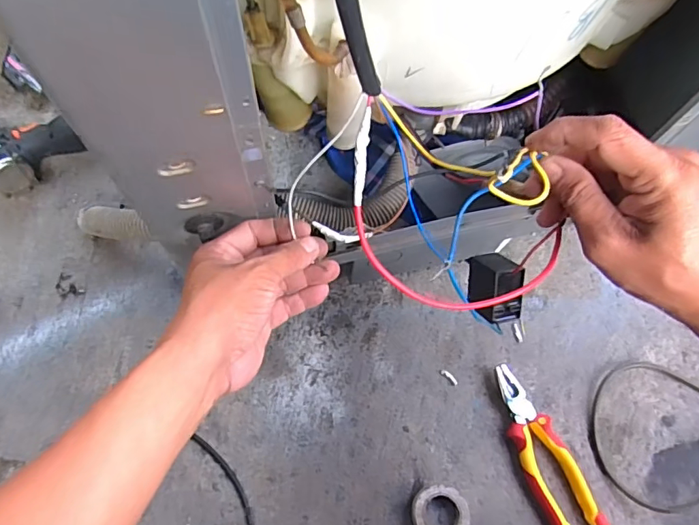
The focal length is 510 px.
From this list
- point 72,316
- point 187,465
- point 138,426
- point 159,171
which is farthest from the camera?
point 72,316

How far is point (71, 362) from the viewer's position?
61.0cm

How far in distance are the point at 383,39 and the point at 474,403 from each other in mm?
433

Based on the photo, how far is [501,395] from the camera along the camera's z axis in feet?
2.008

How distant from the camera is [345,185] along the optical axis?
728 millimetres

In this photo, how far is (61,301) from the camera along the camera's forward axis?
0.638 metres

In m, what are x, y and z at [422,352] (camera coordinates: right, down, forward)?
(0.090, 0.113, 0.635)

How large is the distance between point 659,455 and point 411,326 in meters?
0.323

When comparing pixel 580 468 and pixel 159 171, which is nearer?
pixel 159 171

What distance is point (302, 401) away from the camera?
2.000ft

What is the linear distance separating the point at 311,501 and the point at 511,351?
301 millimetres

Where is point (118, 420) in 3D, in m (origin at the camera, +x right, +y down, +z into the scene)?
(-0.121, 0.083, 0.262)

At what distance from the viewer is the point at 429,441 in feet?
1.964

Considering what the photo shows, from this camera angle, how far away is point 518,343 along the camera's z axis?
2.116 feet

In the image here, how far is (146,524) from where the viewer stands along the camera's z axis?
1.788ft

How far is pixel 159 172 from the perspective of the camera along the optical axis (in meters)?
0.303

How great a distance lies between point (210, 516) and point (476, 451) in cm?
31.0

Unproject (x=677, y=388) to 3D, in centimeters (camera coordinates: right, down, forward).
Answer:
(40.2, 15.4, 63.3)

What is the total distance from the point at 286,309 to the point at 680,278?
0.250m

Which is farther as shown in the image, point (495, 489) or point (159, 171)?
point (495, 489)

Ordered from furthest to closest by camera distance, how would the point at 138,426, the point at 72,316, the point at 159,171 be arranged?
the point at 72,316
the point at 159,171
the point at 138,426

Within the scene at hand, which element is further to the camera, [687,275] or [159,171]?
[159,171]

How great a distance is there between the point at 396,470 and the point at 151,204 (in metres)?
0.418
